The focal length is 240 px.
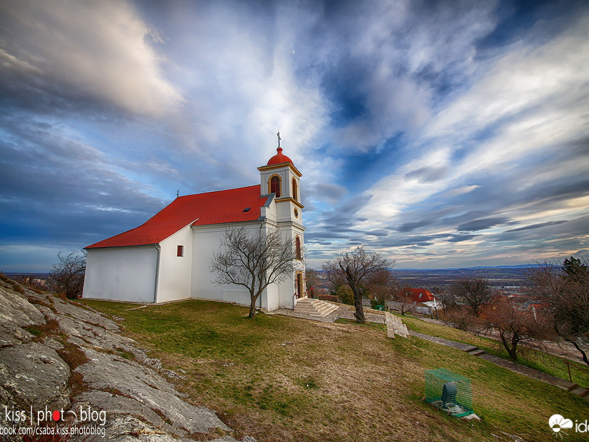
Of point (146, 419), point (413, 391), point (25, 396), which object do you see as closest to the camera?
point (25, 396)

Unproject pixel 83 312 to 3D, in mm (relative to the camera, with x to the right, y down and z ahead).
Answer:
(-7515, 3265, 8630)

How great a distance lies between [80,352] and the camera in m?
4.46

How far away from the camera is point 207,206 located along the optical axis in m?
23.6

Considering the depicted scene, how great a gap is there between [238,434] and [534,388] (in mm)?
14712

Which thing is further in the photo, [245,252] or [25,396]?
[245,252]

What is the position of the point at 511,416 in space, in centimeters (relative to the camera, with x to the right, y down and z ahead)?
(718, 650, 805)

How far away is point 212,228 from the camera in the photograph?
21.0 metres

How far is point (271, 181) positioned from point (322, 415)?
18.7 meters

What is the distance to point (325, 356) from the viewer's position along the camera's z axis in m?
10.6

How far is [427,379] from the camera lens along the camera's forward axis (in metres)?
8.24

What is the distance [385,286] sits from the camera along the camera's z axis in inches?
1470

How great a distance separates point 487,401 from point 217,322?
12545mm

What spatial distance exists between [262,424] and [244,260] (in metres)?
14.3

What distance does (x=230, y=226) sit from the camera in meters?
20.4

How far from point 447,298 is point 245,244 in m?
34.0

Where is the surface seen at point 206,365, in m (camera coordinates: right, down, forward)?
(-2.86, 4.70, 7.87)

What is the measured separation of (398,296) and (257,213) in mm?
35177

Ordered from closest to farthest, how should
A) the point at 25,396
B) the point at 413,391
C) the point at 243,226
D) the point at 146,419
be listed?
1. the point at 25,396
2. the point at 146,419
3. the point at 413,391
4. the point at 243,226

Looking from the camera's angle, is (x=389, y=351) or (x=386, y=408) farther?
(x=389, y=351)

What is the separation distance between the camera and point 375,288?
37.6 metres

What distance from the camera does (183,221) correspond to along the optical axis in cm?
2205

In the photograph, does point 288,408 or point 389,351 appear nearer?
point 288,408
